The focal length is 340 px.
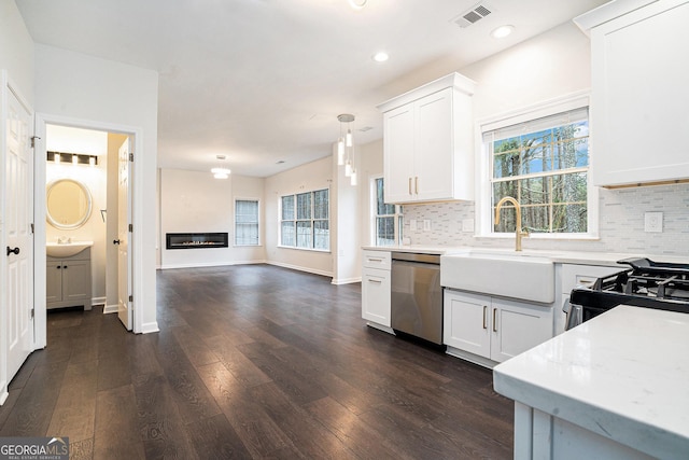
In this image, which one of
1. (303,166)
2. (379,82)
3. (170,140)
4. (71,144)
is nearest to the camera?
(379,82)

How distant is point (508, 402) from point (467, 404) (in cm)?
26

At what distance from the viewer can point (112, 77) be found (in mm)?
3324

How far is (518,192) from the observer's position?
10.0ft

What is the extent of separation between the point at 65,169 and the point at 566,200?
6200 mm

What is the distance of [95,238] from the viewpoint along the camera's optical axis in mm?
4930

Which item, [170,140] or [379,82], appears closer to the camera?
[379,82]

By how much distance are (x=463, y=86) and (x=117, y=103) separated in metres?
3.38

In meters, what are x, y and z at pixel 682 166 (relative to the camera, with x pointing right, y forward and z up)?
(1.93, 1.92, 0.36)

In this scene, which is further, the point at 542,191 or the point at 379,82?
the point at 379,82

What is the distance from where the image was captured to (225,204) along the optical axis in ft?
32.3

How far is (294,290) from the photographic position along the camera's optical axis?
19.2 ft

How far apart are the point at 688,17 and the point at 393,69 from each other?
2233mm

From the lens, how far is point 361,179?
6.83 m

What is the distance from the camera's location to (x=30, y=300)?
2914mm

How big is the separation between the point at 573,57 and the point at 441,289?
6.90 feet

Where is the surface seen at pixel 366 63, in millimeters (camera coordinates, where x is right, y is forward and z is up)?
(223, 3400, 1685)

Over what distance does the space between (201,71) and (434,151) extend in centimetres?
257

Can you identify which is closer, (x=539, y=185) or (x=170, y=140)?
(x=539, y=185)

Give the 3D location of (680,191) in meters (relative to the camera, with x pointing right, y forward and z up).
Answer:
(2.14, 2.14, 0.25)

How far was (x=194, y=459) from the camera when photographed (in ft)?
5.18

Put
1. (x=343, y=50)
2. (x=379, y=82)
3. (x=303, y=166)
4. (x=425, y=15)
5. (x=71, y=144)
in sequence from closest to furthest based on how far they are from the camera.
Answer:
1. (x=425, y=15)
2. (x=343, y=50)
3. (x=379, y=82)
4. (x=71, y=144)
5. (x=303, y=166)

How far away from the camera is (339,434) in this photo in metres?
1.77
